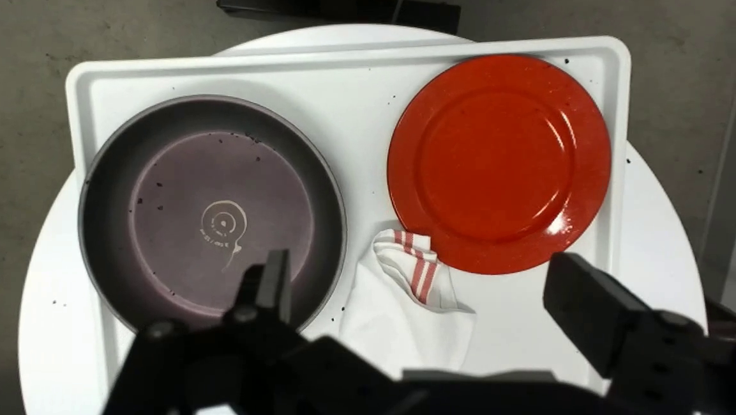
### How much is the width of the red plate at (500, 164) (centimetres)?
26.0 centimetres

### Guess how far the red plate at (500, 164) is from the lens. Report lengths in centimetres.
56.8 centimetres

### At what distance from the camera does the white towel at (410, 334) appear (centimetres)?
60.8 centimetres

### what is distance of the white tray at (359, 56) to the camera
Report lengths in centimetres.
54.5 centimetres

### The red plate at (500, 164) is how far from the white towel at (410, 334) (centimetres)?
24.2 centimetres

